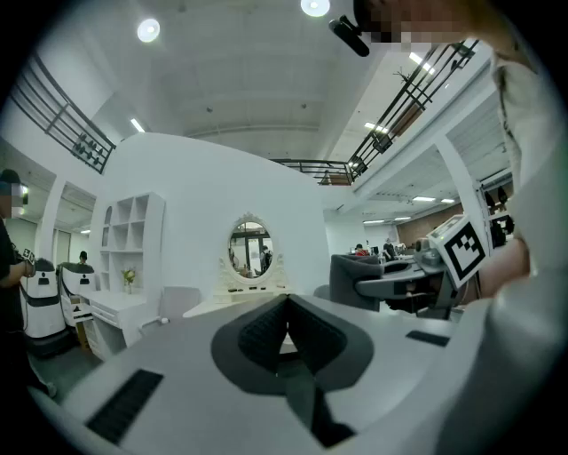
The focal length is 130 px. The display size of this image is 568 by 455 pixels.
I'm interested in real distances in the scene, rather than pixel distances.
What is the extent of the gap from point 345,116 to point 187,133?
17.020 feet

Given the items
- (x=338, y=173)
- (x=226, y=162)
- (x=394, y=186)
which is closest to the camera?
(x=226, y=162)

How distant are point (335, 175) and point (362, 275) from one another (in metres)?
3.80

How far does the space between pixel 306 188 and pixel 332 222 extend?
9.972 feet

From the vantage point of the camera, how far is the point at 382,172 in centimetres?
224.6

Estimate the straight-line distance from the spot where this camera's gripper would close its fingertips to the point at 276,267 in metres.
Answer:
1.18

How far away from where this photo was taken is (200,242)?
1.24 meters

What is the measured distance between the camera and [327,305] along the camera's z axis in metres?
0.09

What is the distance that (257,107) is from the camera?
316.1 centimetres

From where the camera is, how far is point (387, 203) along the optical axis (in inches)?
136.83

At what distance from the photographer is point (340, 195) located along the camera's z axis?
3.29m

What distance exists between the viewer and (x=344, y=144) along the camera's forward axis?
13.667ft

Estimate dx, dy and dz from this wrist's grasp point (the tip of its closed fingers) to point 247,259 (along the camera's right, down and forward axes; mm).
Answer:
(-377, 254, 1168)

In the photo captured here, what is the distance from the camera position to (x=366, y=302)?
167 millimetres

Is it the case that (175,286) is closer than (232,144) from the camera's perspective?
Yes

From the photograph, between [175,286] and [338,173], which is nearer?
[175,286]

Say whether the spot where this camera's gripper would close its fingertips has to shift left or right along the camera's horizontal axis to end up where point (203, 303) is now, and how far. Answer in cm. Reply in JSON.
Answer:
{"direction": "left", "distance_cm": 73.0}

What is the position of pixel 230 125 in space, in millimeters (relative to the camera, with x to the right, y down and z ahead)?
(-1817, -3444, 3665)

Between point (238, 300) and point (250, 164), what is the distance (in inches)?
57.77

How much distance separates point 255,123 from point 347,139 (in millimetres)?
3216

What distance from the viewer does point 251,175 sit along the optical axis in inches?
57.12

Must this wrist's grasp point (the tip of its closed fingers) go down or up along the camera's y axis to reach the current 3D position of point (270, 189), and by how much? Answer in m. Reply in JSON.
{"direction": "up", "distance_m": 0.476}

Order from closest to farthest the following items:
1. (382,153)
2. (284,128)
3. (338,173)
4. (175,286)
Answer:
(175,286) < (382,153) < (338,173) < (284,128)

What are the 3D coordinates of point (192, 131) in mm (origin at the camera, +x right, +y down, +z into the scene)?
(-3152, -3321, 3428)

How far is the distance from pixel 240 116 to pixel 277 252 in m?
4.56

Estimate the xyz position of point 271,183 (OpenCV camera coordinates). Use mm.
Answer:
(-149, -501, 1452)
